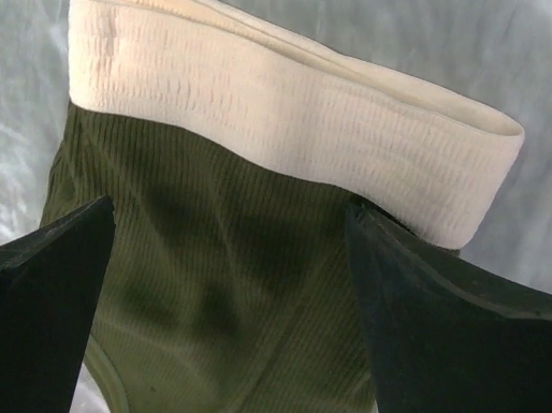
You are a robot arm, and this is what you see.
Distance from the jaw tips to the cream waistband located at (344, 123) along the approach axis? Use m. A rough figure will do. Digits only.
0.01
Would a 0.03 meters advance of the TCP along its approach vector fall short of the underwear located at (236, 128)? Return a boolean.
False
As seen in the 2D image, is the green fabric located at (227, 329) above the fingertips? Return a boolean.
False
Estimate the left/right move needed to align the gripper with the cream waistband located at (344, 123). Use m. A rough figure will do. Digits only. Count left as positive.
-0.03
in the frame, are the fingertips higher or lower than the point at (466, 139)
Lower
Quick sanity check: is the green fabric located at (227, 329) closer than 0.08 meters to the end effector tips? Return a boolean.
True
